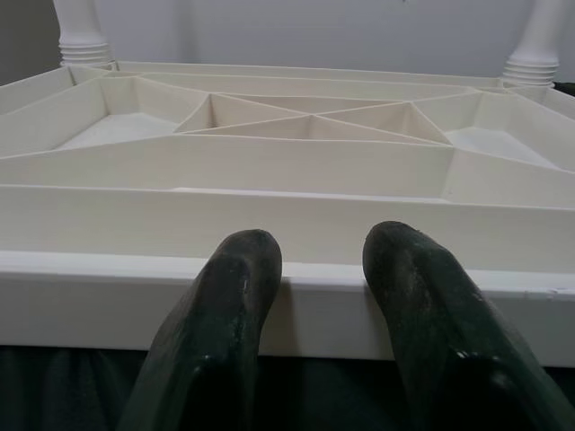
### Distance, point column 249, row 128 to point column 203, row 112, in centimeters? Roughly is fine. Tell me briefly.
Roughly 6 cm in a straight line.

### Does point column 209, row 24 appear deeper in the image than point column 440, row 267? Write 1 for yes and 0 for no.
1

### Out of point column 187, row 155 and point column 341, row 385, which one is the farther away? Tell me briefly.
The farther one is point column 187, row 155.

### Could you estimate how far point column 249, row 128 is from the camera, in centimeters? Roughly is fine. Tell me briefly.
Estimated at 25 cm.

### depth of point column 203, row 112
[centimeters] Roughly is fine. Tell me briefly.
Looks like 29 cm.

